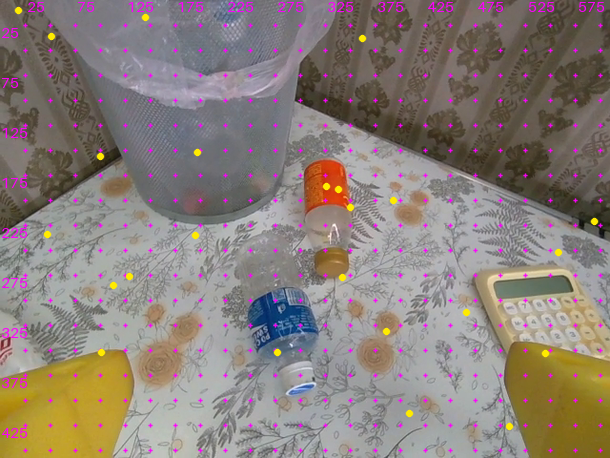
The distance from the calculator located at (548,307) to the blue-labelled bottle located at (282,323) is 311 mm.
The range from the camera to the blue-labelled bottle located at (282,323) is 335 mm.
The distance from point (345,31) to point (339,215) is 361 mm.
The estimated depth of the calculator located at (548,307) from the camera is 421 mm.
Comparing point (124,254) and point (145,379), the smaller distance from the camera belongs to point (145,379).
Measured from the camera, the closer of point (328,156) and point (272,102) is point (272,102).
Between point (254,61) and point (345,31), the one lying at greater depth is point (345,31).
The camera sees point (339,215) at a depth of 447 mm.
